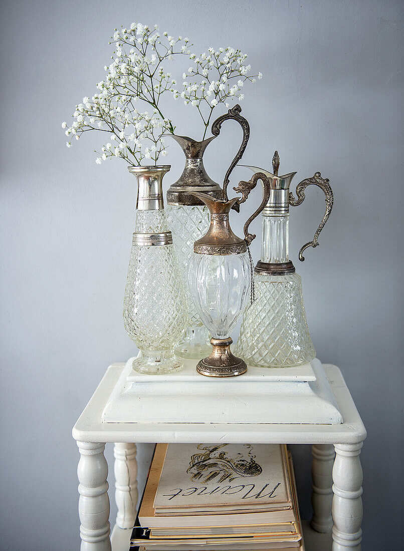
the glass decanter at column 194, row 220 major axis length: 0.31 meters
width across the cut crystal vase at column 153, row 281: 0.07 meters
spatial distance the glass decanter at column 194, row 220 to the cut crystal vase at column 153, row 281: 0.10 meters
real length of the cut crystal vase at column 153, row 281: 0.25 meters
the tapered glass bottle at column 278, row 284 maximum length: 0.27 meters
